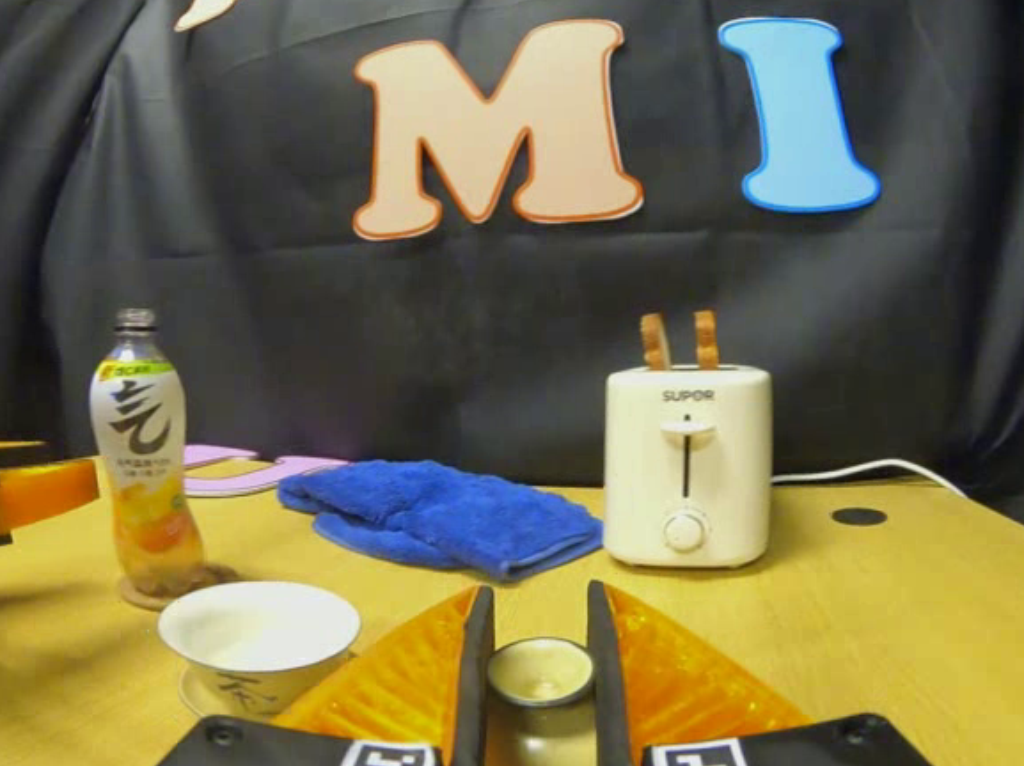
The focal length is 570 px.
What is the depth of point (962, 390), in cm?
53.5
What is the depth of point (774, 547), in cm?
43.9
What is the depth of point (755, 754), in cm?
5.9
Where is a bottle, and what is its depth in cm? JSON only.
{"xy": [132, 390], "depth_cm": 27.6}
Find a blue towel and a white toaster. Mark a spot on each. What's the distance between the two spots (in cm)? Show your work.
Blue towel: pixel (409, 511), depth ~ 50.7 cm
White toaster: pixel (684, 414), depth ~ 40.0 cm
Difference in the image plane ~ 26.2 cm
Depth difference = 50.7 - 40.0 = 10.7 cm
Total distance = sqrt(difference in the image plane**2 + depth difference**2) = sqrt(26.2**2 + 10.7**2) = 28.3 cm
